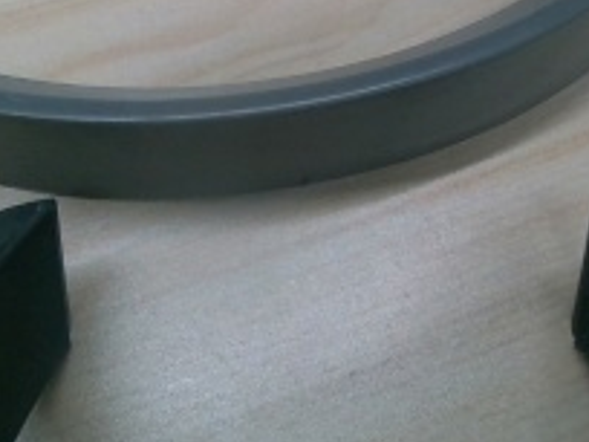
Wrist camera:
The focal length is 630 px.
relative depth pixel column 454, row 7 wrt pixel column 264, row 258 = 2.8 cm.
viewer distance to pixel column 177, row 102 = 9.5 cm.
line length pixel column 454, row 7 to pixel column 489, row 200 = 4.7 cm.
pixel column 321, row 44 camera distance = 12.9 cm.
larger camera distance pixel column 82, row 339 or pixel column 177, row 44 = Pixel column 177, row 44.
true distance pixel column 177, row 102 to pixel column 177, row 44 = 3.7 cm.
